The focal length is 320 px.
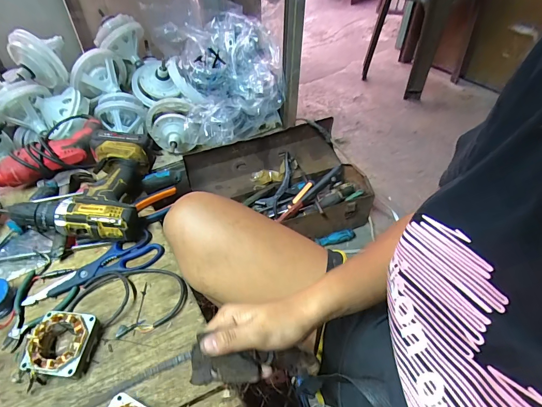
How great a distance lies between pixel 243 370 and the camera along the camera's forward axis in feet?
1.01

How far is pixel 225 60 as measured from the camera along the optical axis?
88.7 cm

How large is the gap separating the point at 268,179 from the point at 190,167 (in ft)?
0.73

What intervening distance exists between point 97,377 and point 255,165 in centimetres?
69.7

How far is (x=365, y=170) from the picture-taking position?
3.860 feet

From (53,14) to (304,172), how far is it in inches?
37.43

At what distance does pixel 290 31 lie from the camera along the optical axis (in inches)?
31.63

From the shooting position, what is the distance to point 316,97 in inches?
61.35

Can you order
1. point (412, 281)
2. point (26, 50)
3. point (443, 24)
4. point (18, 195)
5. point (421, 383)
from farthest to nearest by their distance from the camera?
point (443, 24) → point (26, 50) → point (18, 195) → point (412, 281) → point (421, 383)

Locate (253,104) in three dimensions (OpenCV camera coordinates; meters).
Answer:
(-0.054, -0.285, 0.937)

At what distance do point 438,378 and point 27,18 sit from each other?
1.31 m

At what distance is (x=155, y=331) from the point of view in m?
0.43

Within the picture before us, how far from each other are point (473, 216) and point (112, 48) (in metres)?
0.92

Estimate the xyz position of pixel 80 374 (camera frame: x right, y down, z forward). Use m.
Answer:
(-0.241, 0.217, 0.387)

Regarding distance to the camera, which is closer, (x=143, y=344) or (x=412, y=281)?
(x=412, y=281)

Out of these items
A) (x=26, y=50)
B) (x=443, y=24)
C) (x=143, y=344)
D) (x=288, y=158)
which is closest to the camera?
(x=143, y=344)

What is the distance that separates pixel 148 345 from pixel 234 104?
0.66m

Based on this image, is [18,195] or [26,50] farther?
[26,50]

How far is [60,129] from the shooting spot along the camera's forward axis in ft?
2.47

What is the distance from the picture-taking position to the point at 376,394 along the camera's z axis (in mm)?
312

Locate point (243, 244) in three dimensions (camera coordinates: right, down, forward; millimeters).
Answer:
(-39, 56, 441)

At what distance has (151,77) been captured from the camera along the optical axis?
87.4 cm

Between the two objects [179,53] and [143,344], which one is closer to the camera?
[143,344]
